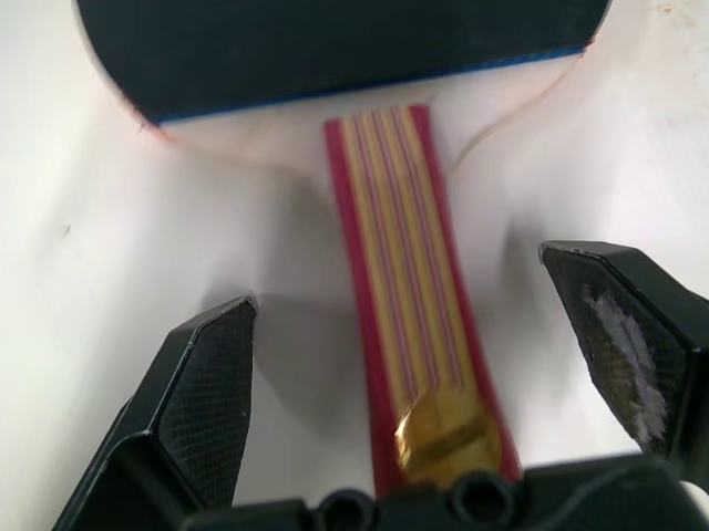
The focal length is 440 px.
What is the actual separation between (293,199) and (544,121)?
0.235 feet

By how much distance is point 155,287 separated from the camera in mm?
108

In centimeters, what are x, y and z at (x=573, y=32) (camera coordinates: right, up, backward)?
(6.0, 6.3, -11.6)

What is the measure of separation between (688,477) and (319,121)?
4.14 inches

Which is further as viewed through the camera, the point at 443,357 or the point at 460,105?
the point at 460,105

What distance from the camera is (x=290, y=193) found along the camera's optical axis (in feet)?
0.373

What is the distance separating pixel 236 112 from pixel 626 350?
4.14 inches

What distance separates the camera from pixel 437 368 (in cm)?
8.5

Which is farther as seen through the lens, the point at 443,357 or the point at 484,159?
the point at 484,159

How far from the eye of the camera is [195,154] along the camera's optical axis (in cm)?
11.4

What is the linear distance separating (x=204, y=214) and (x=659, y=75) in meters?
0.135

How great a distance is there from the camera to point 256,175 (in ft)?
0.375

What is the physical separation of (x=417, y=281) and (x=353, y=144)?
0.035 meters

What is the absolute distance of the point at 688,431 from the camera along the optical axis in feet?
0.199

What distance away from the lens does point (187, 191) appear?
0.112 meters

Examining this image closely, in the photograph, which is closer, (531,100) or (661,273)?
(661,273)

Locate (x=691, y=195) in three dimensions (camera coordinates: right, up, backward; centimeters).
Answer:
(9.5, 2.0, -12.0)

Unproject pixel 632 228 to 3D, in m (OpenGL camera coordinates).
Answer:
(0.075, 0.010, -0.115)

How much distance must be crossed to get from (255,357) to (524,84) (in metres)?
0.102

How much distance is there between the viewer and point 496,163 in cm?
11.4

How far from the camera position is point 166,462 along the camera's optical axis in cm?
6.1
